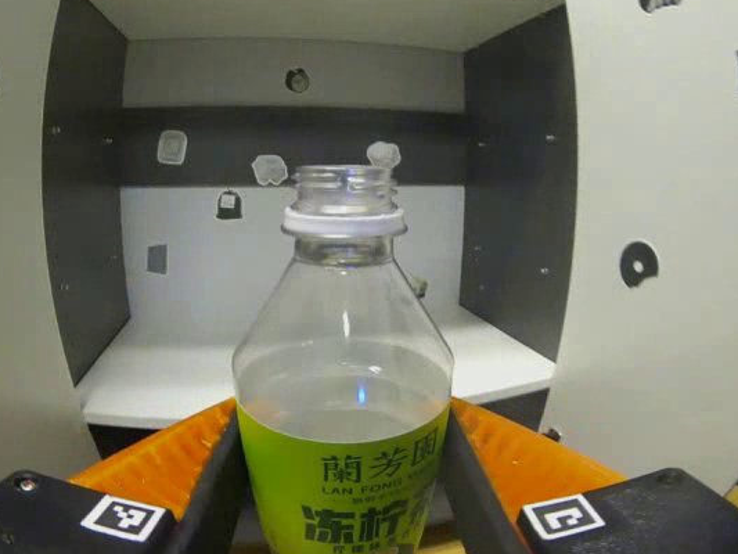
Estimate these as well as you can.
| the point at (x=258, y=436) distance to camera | 11.2 cm |
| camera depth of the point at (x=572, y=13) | 32.5 cm |
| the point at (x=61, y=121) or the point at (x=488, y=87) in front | the point at (x=61, y=121) |
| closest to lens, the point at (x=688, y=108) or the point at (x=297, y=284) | the point at (x=297, y=284) |
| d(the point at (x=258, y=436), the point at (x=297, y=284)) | 5.0 cm |
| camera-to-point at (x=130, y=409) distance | 34.2 cm |
